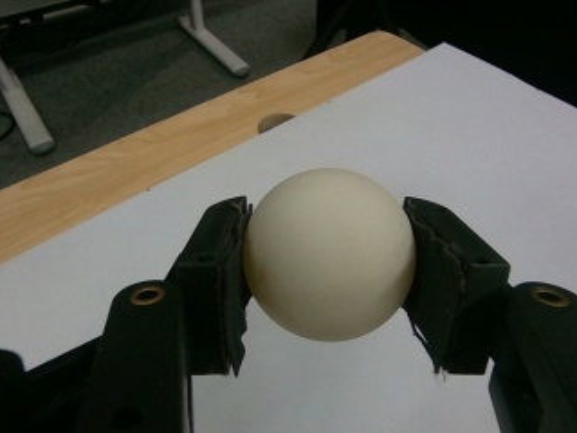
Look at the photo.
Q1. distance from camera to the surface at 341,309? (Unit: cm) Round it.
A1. 8 cm

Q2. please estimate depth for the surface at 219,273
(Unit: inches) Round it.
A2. 3 in

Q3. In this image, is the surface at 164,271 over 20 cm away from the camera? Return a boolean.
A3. True

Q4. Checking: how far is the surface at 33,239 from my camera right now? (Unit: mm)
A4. 308 mm

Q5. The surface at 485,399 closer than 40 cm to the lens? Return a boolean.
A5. True

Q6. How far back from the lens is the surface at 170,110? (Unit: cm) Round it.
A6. 136 cm

